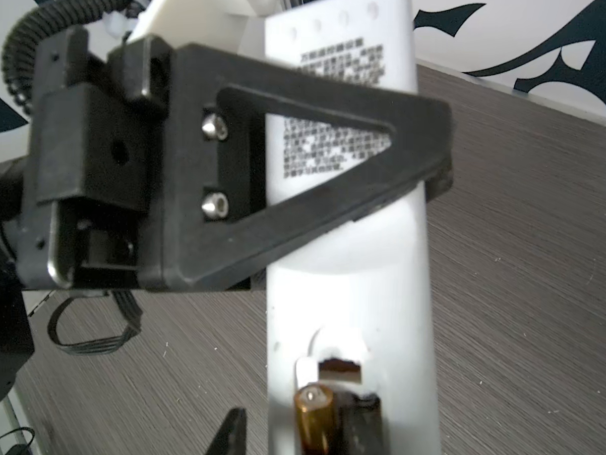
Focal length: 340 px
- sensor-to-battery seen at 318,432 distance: 8cm
